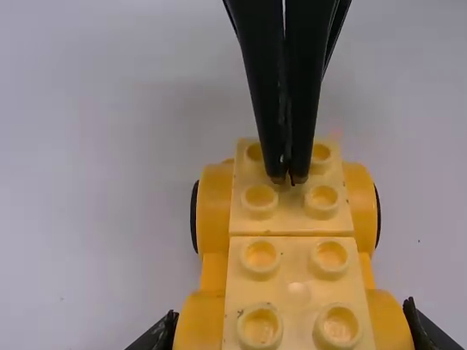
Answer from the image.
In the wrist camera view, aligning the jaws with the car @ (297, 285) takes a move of 0.4 centimetres right and 2.3 centimetres up.
